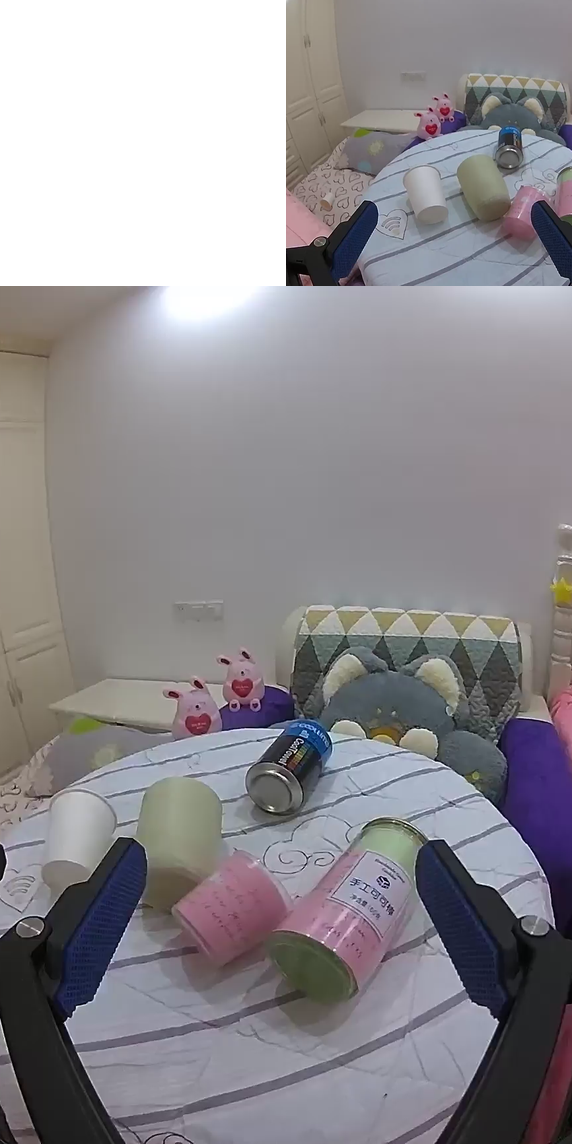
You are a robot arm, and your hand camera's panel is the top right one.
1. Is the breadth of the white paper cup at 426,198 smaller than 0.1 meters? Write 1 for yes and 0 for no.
1
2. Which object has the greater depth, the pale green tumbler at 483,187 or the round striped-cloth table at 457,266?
the pale green tumbler
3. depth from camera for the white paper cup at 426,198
about 0.286 meters
